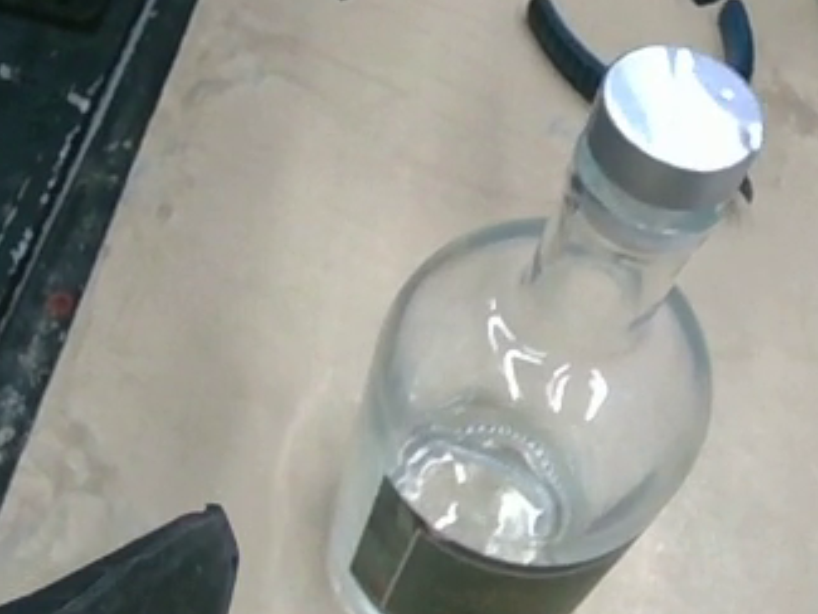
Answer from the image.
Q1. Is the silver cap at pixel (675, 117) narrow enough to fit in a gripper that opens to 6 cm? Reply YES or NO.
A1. YES.

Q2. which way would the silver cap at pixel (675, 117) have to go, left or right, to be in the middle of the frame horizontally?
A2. Left.

